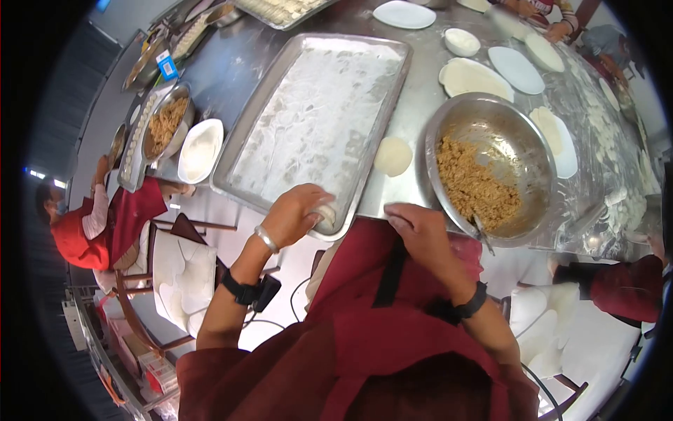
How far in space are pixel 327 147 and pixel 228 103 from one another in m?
0.361

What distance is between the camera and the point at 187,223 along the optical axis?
0.682 meters

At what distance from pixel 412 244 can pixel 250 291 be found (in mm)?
252

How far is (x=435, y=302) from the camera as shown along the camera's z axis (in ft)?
1.052

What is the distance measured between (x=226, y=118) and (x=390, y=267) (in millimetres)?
559

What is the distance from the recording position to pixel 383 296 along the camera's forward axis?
33.6 centimetres

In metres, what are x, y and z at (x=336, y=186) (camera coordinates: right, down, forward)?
(-0.030, -0.047, 0.415)

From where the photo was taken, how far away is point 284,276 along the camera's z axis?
104.0 cm

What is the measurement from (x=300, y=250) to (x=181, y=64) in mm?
1142

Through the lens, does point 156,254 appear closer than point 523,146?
No

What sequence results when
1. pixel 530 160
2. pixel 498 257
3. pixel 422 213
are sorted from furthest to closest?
pixel 498 257
pixel 530 160
pixel 422 213

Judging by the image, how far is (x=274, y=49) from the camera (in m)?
0.507

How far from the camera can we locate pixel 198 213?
1.177 m

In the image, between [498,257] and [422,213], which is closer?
[422,213]

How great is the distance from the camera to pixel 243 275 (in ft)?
0.905

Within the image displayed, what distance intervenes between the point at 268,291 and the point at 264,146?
12.27 inches

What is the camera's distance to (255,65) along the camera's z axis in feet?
1.648

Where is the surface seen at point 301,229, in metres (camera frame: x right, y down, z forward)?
(-0.077, 0.029, 0.326)

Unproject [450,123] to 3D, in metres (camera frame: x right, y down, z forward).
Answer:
(0.191, -0.167, 0.361)

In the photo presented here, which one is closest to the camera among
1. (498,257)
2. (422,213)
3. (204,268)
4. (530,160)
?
(422,213)

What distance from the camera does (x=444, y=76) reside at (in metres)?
0.400

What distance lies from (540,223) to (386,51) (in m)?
0.516

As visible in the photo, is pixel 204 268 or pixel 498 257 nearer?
pixel 204 268
